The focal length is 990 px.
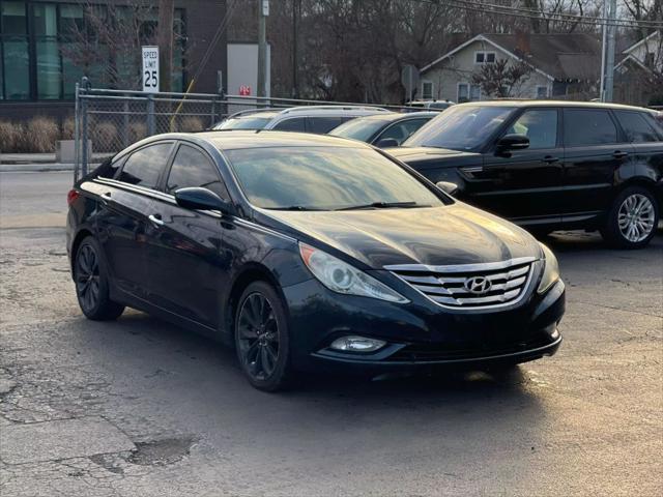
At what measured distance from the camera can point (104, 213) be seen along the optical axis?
8.07 meters

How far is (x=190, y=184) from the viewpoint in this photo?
23.9ft

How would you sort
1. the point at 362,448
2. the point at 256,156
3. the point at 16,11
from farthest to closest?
the point at 16,11
the point at 256,156
the point at 362,448

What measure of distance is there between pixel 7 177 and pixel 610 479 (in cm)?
2085

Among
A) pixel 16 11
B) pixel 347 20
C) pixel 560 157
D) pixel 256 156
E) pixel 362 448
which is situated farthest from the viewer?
pixel 347 20

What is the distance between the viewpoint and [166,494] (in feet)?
15.3

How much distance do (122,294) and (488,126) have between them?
17.8 ft

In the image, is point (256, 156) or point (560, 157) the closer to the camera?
point (256, 156)

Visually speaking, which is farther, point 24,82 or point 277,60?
point 277,60

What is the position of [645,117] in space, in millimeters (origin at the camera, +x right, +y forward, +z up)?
(4001, 12656, 1667)

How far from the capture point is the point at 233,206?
6668mm

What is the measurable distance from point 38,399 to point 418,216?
2719 mm

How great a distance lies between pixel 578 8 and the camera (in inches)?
2906

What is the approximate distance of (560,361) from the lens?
703cm

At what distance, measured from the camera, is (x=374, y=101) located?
59.1 meters

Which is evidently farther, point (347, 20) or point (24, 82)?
point (347, 20)

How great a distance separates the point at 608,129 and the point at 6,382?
27.3 feet

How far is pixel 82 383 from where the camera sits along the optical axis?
21.2 ft

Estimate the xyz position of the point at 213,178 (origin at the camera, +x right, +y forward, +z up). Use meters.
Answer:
(-0.83, 7.03, 0.49)

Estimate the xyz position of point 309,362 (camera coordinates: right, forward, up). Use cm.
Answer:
(-13, 586, -67)

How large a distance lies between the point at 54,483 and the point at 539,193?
313 inches

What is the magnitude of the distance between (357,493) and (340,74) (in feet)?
177

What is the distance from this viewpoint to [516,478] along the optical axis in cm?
489
